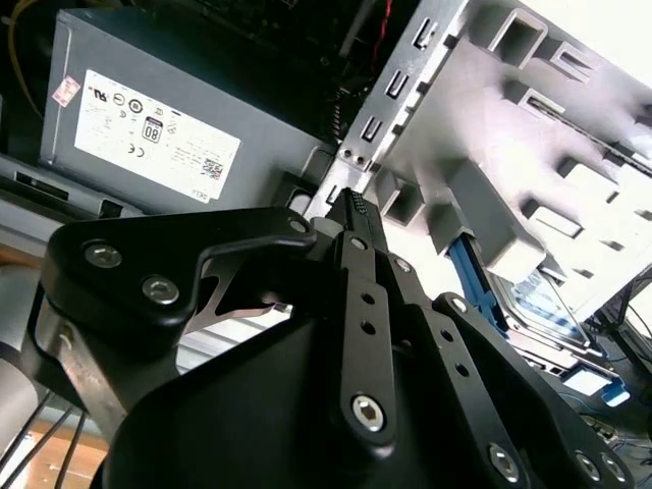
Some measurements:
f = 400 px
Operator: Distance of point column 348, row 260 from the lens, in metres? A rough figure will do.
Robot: 0.11 metres
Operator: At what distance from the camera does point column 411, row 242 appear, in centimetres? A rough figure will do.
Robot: 41 centimetres
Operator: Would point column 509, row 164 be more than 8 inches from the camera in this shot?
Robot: Yes
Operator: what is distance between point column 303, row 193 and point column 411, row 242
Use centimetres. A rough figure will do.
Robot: 23 centimetres
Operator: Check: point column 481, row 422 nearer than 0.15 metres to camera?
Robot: Yes
